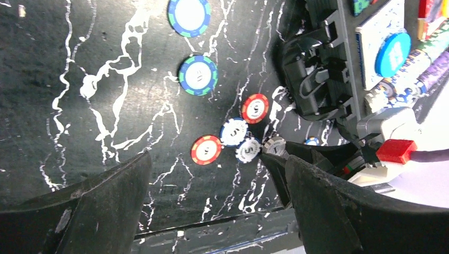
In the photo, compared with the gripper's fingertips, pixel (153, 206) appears lower.
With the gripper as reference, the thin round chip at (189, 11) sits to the left.
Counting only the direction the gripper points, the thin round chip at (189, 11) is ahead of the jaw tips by 13.0 cm.
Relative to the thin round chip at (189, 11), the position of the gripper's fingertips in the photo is lower.
